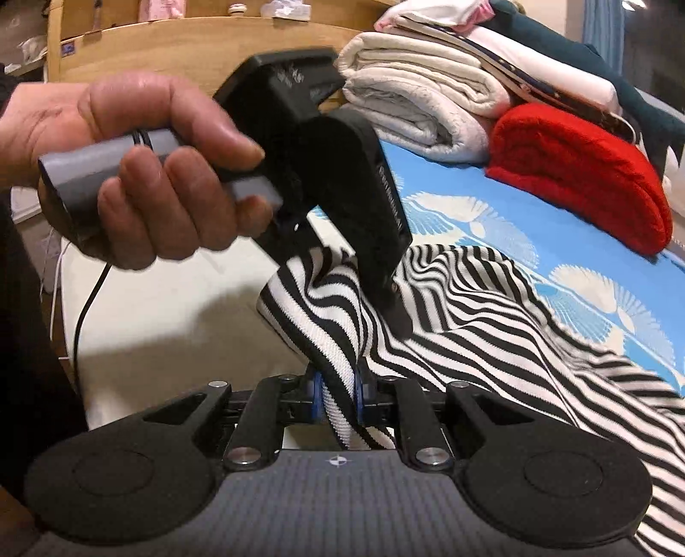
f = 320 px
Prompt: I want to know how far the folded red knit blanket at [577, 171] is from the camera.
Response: About 58.7 cm.

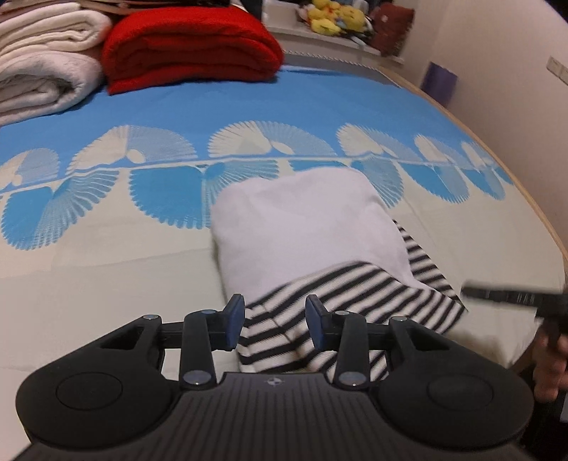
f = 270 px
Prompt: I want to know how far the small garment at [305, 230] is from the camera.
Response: About 27.8 cm.

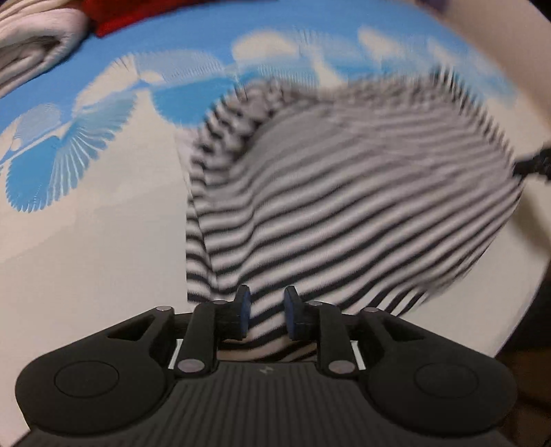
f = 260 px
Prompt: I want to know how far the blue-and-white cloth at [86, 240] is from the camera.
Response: About 22.4 cm.

